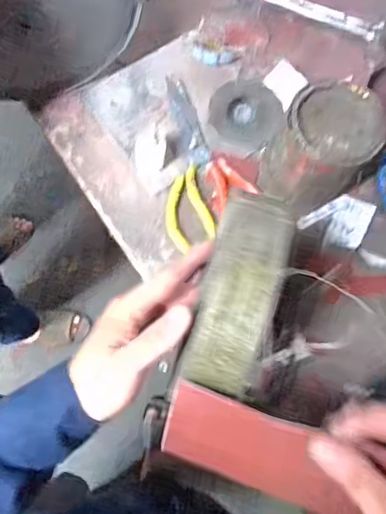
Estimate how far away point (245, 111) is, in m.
0.603
